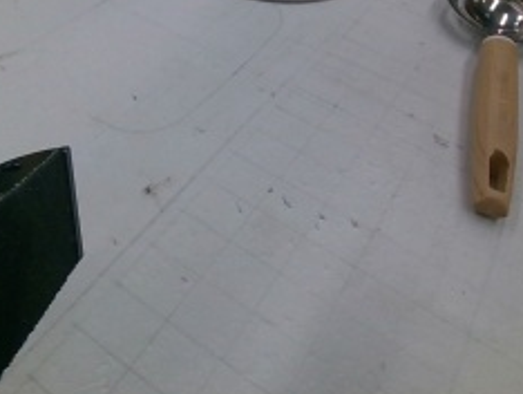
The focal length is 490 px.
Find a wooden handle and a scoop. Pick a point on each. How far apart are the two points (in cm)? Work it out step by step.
Wooden handle: at (497, 70), depth ~ 27.0 cm
Scoop: at (492, 3), depth ~ 33.6 cm
Difference across the image ~ 6.4 cm
Depth difference = 33.6 - 27.0 = 6.6 cm
Distance = sqrt(difference across the image**2 + depth difference**2) = sqrt(6.4**2 + 6.6**2) = 9.2 cm
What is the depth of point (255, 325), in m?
0.173
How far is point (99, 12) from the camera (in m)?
0.294
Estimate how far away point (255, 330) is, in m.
0.172
